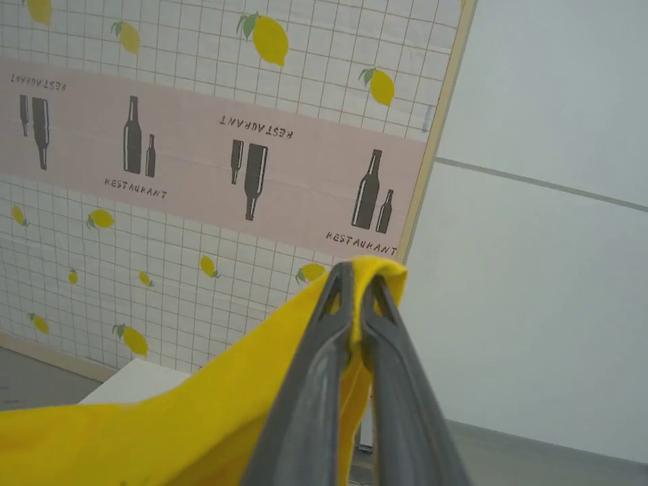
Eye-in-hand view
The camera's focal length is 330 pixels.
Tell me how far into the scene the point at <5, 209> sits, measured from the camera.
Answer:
Around 38.2 in
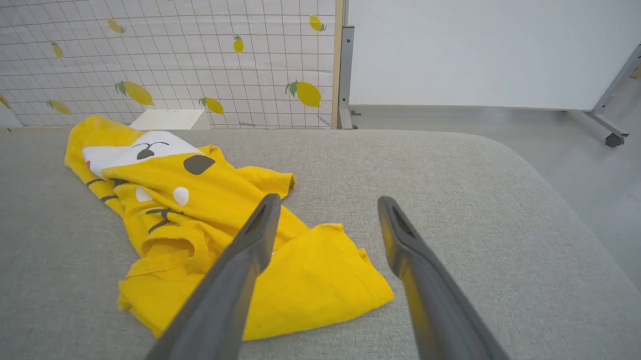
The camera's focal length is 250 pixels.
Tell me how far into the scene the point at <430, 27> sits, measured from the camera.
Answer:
Around 33.0 in
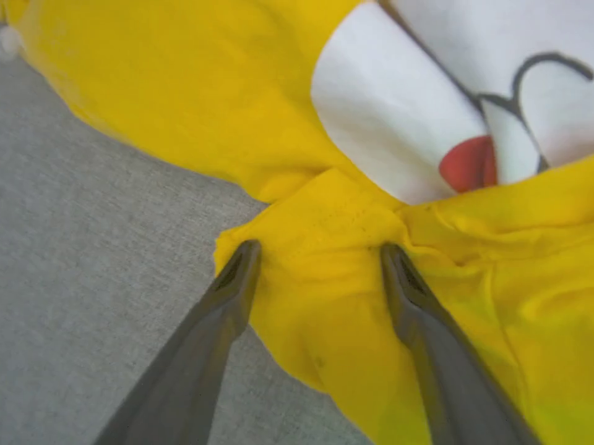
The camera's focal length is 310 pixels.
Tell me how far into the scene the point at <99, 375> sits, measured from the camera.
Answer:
Around 4.2 in
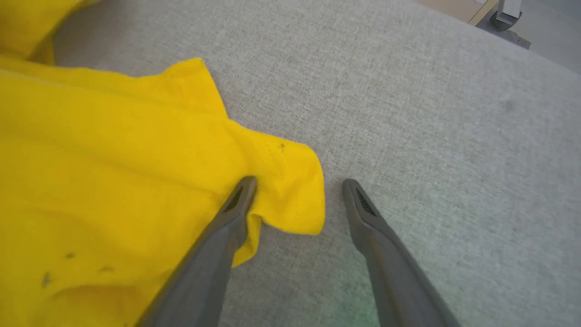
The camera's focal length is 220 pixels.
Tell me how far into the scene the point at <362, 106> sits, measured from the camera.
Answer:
Around 4.5 in
